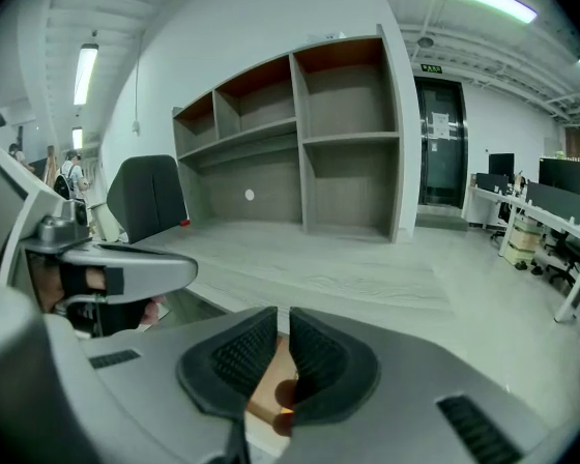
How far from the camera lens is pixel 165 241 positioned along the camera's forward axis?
0.524 metres

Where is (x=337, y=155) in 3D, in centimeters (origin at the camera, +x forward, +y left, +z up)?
(47.7, -15.7, 25.1)

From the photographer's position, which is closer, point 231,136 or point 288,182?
point 231,136

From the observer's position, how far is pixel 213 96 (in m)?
0.429

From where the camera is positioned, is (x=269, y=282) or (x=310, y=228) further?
(x=310, y=228)

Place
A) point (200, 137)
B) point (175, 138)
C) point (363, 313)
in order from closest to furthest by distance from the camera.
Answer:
1. point (363, 313)
2. point (175, 138)
3. point (200, 137)

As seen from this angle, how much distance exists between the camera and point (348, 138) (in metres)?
0.341

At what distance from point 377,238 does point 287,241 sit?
26.1cm

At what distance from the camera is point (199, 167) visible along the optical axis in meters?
0.718

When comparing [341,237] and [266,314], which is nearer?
[266,314]

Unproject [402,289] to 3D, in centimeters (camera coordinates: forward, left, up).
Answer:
(22.5, -19.1, -9.7)

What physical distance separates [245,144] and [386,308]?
678 mm

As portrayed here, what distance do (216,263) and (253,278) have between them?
0.405 ft

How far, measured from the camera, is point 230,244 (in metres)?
0.457

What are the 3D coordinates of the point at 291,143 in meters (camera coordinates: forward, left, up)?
(0.511, -0.007, 0.315)

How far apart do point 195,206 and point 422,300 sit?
923mm

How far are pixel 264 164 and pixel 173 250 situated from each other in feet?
1.526

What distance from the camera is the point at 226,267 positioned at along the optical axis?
1.109 feet

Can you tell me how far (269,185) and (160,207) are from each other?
2.032 feet

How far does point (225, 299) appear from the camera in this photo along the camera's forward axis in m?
0.241

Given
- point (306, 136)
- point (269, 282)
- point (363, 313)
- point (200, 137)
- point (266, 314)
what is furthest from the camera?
point (200, 137)

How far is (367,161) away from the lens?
1.459ft

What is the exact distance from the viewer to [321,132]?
46.2cm
